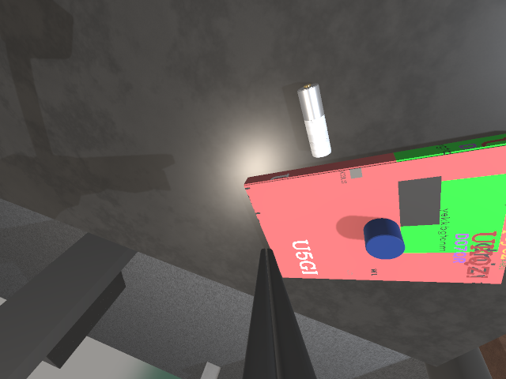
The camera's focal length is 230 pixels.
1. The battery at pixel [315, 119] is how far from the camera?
approximately 16.1 centimetres
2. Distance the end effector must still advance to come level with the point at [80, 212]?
approximately 17.3 centimetres
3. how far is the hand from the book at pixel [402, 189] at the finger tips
approximately 11.9 centimetres
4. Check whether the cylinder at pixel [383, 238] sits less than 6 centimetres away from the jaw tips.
no
